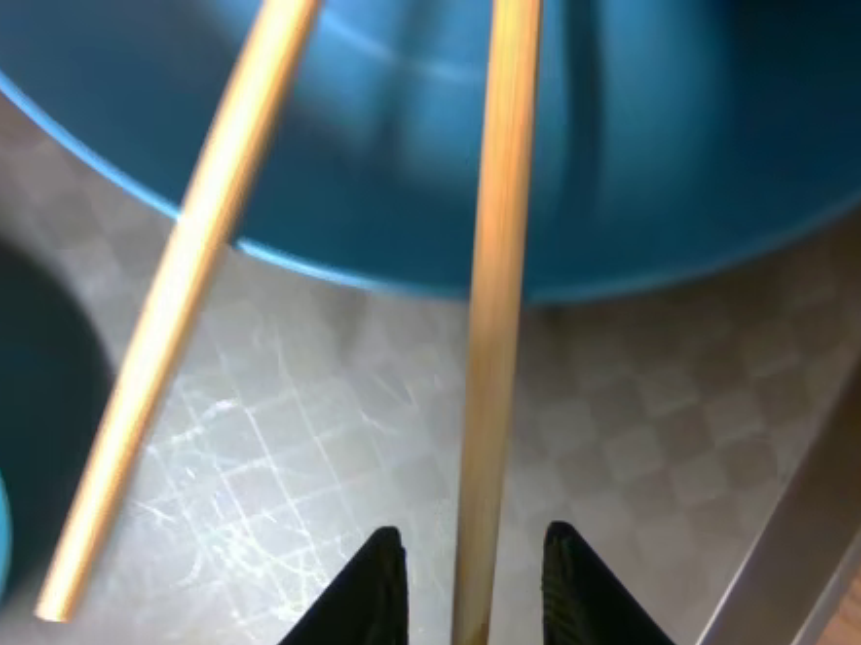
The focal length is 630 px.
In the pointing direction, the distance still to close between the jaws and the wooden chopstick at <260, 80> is 0.9 in.
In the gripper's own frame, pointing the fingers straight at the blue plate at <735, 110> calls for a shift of 2.0 in right and 2.5 in up.
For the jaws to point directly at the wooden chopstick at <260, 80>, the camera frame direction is up.
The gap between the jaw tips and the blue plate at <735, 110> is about 3.8 in.
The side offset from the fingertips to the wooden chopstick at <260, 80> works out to 1.1 in left.
